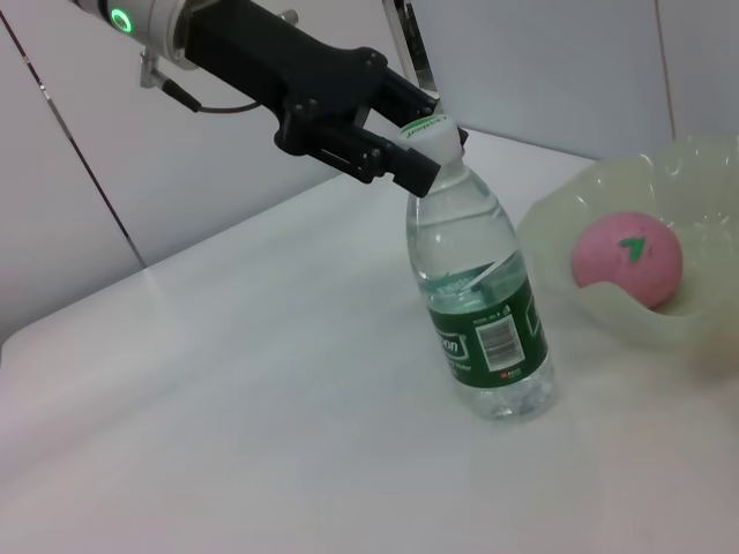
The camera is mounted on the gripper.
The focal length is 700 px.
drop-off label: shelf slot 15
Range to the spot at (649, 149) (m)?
About 0.626 meters

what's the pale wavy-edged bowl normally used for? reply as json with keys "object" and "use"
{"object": "bowl", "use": "holding food such as fruit or snacks"}

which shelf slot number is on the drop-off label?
slot 15

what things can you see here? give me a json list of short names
["robot arm with black gripper", "plastic water bottle", "pale green bowl", "pink round object", "white table", "pale wall panels"]

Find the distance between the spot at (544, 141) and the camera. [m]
About 0.761 meters

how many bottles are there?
there is one bottle.

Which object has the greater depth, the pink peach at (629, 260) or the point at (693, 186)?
The point at (693, 186)

